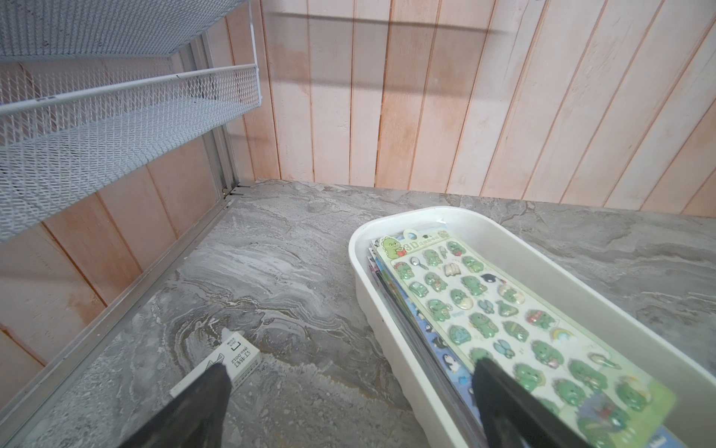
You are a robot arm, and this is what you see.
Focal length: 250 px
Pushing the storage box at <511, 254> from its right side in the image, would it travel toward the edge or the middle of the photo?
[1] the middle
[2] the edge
[1]
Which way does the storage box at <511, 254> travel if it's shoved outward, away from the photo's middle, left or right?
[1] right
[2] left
[1]
